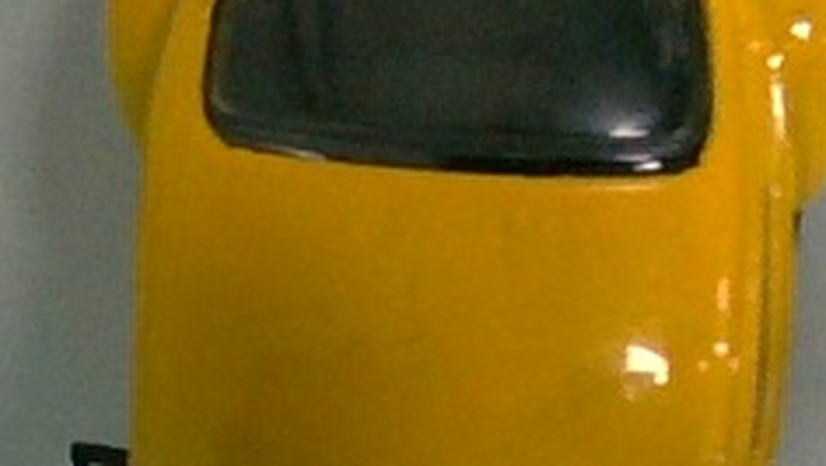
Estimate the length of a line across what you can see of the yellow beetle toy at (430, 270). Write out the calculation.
Real span ≈ 3.7 cm
Edges: (136, 238), (790, 311)
Span in the image = √((790 - 136)² + (311 - 238)²) = 658 px
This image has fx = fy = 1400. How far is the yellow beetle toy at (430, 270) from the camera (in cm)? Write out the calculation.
Distance from the camera = focal length · real span / span in the image = 1400 · 3.7 / 658 = 7.9 cm
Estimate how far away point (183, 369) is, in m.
0.081
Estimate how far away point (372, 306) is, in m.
0.075
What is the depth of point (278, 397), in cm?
7.8
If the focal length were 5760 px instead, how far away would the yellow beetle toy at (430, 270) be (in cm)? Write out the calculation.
Distance from the camera = focal length · real span / span in the image = 5760 · 3.7 / 658 = 32.4 cm
